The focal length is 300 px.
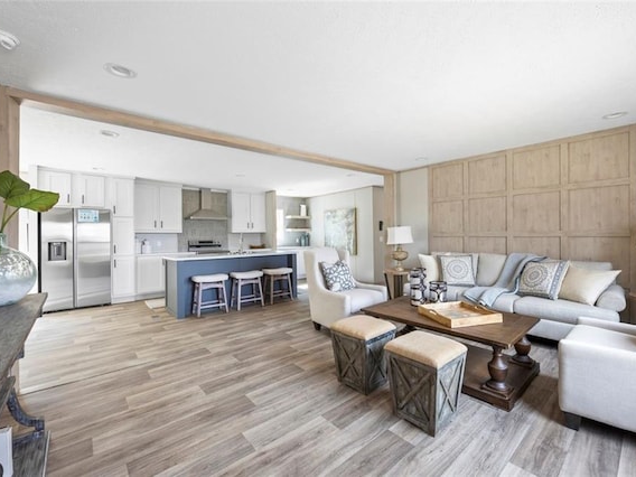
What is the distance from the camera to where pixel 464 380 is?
7.67ft

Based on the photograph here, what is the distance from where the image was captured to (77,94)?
8.06ft

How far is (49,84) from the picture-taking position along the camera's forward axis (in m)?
2.31

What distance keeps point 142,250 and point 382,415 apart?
18.9ft

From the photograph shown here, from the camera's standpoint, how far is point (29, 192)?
5.57ft

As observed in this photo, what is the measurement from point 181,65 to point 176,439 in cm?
240

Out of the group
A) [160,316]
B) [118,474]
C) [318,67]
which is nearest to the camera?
[118,474]

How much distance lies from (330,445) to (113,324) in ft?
12.6

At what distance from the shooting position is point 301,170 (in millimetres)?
5345

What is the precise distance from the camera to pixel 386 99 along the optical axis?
99.7 inches

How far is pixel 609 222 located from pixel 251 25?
4.18 meters

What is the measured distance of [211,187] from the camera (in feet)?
23.1

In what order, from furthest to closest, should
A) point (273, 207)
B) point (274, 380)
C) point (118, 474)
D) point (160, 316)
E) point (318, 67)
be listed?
point (273, 207), point (160, 316), point (274, 380), point (318, 67), point (118, 474)

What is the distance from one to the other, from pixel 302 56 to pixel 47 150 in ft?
12.9

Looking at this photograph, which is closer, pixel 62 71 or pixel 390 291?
pixel 62 71

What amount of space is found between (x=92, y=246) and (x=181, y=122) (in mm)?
3498

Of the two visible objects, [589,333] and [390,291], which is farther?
[390,291]

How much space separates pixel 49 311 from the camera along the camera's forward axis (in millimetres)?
4784

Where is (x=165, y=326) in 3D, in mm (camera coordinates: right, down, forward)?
(-2060, 1186, 4093)

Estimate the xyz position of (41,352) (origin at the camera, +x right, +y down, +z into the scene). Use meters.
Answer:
(-2.92, 1.20, 3.24)

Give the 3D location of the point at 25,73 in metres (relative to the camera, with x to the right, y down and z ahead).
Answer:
(-2.05, -1.16, 2.15)

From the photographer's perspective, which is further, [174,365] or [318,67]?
[174,365]

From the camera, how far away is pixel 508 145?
3.89 meters
